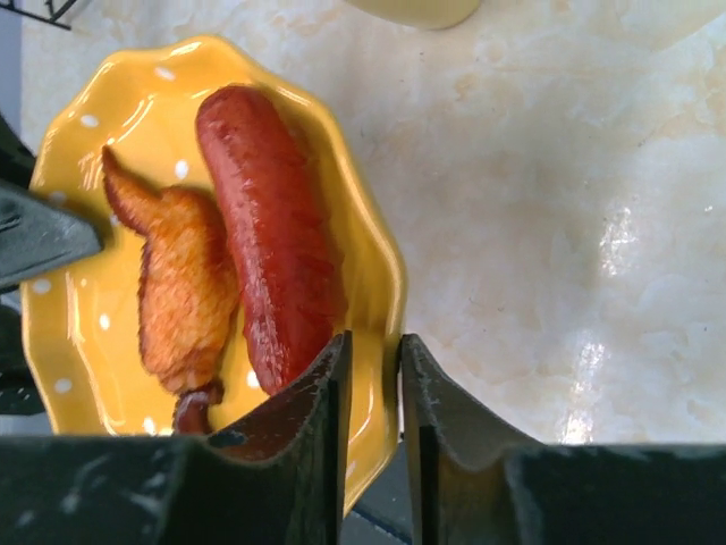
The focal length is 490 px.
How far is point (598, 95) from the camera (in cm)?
23.1
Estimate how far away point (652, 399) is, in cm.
22.7
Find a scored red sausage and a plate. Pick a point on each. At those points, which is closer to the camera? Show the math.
Scored red sausage: pixel (253, 158), depth ≈ 14.0 cm
Plate: pixel (129, 112), depth ≈ 19.2 cm
Compare the depths: 14.0 < 19.2
Answer: scored red sausage
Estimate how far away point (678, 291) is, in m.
0.22
